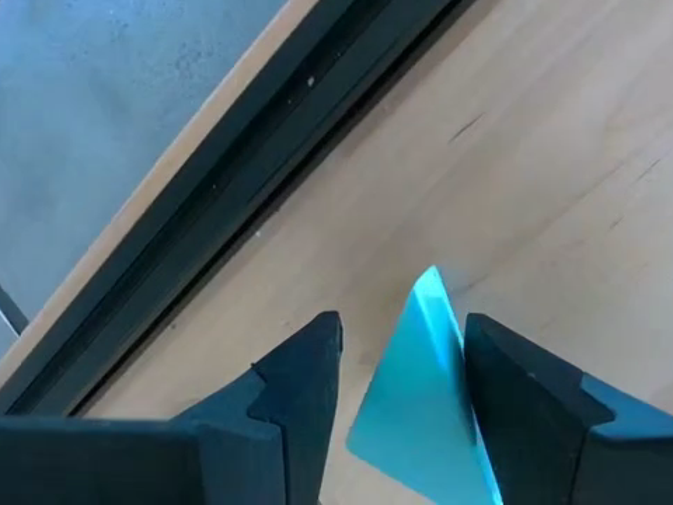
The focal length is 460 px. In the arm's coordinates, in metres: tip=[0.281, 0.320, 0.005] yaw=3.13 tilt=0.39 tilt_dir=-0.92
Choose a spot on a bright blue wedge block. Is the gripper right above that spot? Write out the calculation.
Bright blue wedge block: pixel (407, 379)
Where the gripper would land: (403, 336)
Offset right in the image ≈ 0.003 m
Offset up in the image ≈ -0.007 m
Image right, in the arm's axes = (cos(yaw), sin(yaw)) = (cos(3.13), sin(3.13)) = (-1.000, 0.012)
Image up, in the arm's axes = (-sin(yaw), cos(yaw)) = (-0.012, -1.000)
Move = offset right * image right + offset up * image up = 0.003 * (-1.000, 0.012) + (-0.007) * (-0.012, -1.000) = (-0.003, 0.007) m
Goal = tip + move = (0.281, 0.320) + (-0.003, 0.007) = (0.278, 0.327) m
Length of the move = sqrt((-0.003)^2 + 0.007^2) = 0.008 m
Lined up (within 0.02 m)? 0.008 < 0.02, so yes
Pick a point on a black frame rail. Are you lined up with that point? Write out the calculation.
Black frame rail: pixel (258, 155)
Where the gripper would land: (403, 336)
Offset right in the image ≈ -0.033 m
Offset up in the image ≈ 0.044 m
Image right, in the arm's axes = (cos(yaw), sin(yaw)) = (cos(3.13), sin(3.13)) = (-1.000, 0.012)
Image up, in the arm's axes = (-sin(yaw), cos(yaw)) = (-0.012, -1.000)
Move = offset right * image right + offset up * image up = -0.033 * (-1.000, 0.012) + 0.044 * (-0.012, -1.000) = (0.032, -0.044) m
Goal = tip + move = (0.281, 0.320) + (0.032, -0.044) = (0.313, 0.276) m
Length of the move = sqrt(0.032^2 + (-0.044)^2) = 0.054 m
Lined up (within 0.02 m)? 0.054 >= 0.02, so no
